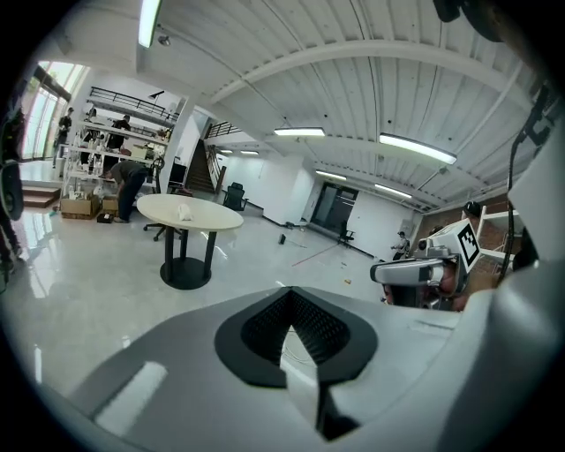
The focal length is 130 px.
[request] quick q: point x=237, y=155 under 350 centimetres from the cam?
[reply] No
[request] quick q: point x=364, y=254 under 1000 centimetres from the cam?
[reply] Yes
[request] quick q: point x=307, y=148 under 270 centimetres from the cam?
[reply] No
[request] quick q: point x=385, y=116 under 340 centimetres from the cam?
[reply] Yes
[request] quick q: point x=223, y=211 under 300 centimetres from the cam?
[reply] Yes
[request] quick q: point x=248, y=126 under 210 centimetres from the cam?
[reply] No
